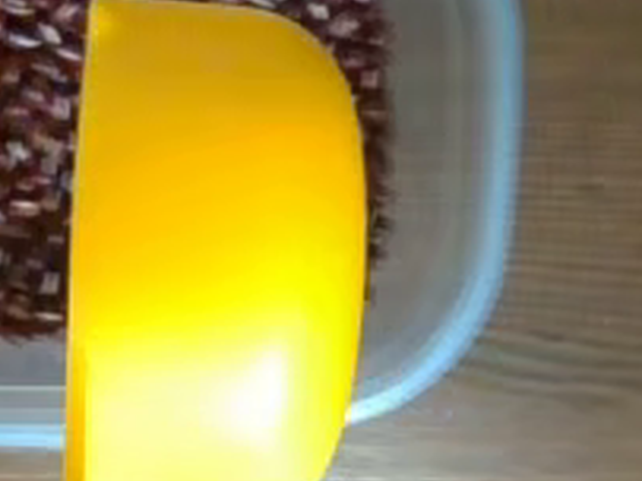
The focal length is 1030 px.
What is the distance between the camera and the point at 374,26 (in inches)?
9.49

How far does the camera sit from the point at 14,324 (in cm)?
22.7

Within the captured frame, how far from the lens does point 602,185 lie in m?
0.311

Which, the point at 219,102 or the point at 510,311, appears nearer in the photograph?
the point at 219,102

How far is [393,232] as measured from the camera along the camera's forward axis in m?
0.247

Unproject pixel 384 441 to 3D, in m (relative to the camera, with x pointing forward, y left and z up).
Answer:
(0.302, -0.017, -0.057)

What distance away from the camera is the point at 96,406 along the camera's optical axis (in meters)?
0.098

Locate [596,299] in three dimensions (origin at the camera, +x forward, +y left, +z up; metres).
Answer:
(0.316, -0.075, -0.017)

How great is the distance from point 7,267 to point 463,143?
3.99 inches

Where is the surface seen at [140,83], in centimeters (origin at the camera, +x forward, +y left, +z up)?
(10.5, 1.9, 1.6)

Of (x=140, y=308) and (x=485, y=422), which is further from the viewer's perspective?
(x=485, y=422)

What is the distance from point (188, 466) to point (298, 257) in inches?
0.95

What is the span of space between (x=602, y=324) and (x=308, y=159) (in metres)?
0.224

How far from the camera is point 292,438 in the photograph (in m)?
0.108

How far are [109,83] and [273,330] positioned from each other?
0.099 ft

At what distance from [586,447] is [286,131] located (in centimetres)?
23.7

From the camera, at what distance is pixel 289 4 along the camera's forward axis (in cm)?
23.5

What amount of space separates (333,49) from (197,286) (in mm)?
148

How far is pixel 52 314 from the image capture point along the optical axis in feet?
0.751

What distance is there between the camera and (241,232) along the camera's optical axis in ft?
0.339
